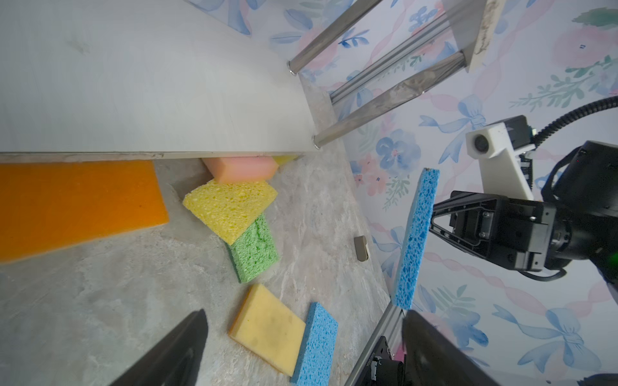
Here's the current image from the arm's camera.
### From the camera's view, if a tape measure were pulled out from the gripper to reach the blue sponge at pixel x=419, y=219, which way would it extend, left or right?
Right.

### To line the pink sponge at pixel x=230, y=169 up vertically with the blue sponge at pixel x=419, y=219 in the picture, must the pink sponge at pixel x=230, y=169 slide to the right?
Yes.

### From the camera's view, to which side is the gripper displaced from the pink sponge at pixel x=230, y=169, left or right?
Right.

